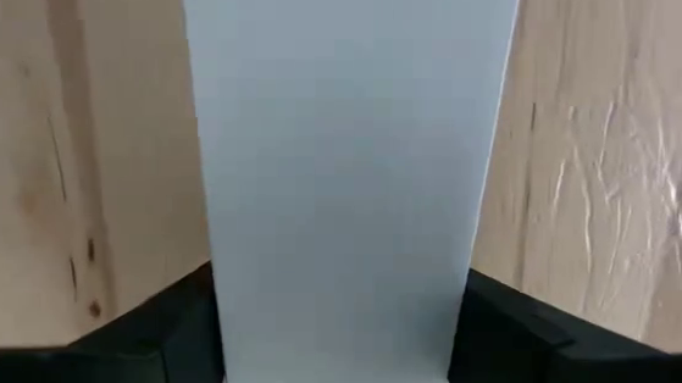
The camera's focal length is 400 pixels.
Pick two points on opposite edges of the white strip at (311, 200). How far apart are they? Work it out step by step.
True size ≈ 4.6 cm
Edges: (208, 200), (478, 200)
Size in pixels = 478 - 208 = 270 px
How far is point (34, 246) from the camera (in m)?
0.125
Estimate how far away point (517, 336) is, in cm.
6.6
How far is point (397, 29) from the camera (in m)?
0.056
